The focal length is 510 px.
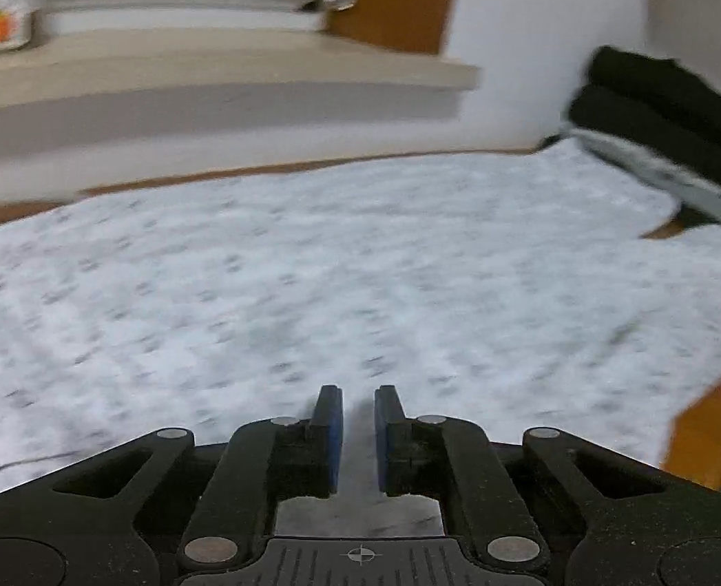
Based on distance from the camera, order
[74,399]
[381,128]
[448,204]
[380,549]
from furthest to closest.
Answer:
1. [381,128]
2. [448,204]
3. [74,399]
4. [380,549]

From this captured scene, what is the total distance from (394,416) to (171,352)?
145 millimetres

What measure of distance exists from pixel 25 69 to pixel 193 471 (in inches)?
11.73

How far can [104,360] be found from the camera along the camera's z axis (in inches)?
8.32

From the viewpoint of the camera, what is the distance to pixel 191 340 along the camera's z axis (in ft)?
0.777

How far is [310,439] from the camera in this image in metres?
0.101

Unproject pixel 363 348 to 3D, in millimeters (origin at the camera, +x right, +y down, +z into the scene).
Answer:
(1, 28, 258)

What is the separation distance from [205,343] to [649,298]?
32.1 centimetres

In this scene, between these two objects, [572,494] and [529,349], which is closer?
[572,494]

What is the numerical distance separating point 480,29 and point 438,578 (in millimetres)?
592

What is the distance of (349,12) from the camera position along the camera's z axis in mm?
479

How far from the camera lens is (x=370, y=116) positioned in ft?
1.658

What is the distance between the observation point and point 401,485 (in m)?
0.098

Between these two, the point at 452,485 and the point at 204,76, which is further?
the point at 204,76

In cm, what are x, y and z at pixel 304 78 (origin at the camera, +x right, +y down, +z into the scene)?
(-4.5, -17.3, 39.1)

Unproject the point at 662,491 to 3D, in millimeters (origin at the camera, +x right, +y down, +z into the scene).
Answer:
(48, 32, 68)

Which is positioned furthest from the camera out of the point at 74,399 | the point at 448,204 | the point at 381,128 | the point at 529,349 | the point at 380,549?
the point at 381,128

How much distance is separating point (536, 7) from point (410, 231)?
0.413 metres

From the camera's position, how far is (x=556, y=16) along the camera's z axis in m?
0.593

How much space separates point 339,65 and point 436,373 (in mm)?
283

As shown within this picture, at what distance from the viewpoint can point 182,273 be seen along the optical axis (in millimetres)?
280

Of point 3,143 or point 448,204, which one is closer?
point 3,143

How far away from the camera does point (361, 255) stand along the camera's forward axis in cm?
33.3
